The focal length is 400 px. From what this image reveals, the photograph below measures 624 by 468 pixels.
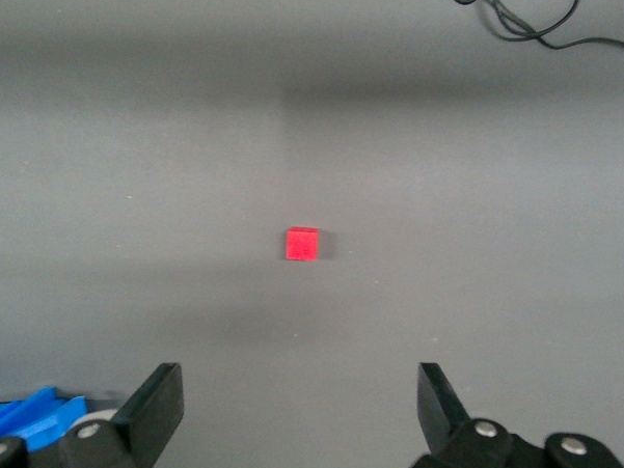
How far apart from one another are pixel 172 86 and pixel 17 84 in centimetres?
20.8

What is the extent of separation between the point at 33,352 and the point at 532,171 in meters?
0.731

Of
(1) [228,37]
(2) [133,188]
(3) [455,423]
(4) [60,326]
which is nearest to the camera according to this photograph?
(3) [455,423]

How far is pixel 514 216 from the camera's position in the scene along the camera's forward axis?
510 millimetres

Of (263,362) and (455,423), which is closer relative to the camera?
(455,423)

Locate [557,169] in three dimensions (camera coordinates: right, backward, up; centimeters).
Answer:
(30.9, -49.8, 8.1)

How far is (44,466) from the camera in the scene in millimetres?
102

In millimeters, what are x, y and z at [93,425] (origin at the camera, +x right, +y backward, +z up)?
(-60, -110, -53)

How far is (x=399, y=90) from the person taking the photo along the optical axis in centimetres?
49.7

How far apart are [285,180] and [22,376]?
0.484 meters

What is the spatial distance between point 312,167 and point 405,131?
12.6 centimetres

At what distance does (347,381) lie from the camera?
0.558 meters

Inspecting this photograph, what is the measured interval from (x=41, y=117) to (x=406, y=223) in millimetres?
501

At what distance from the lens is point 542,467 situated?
0.313ft

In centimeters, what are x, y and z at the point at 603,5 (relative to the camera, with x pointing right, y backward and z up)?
(34.6, -46.9, 27.1)

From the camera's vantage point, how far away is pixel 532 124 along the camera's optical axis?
19.40 inches

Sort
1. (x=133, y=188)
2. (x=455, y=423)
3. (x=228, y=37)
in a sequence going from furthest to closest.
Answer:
1. (x=133, y=188)
2. (x=228, y=37)
3. (x=455, y=423)

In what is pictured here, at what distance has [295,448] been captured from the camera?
1.898 ft

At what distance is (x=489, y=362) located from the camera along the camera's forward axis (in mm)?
540

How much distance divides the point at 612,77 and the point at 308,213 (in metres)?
0.406

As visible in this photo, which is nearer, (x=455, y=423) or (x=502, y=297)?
(x=455, y=423)

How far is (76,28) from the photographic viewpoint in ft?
1.680
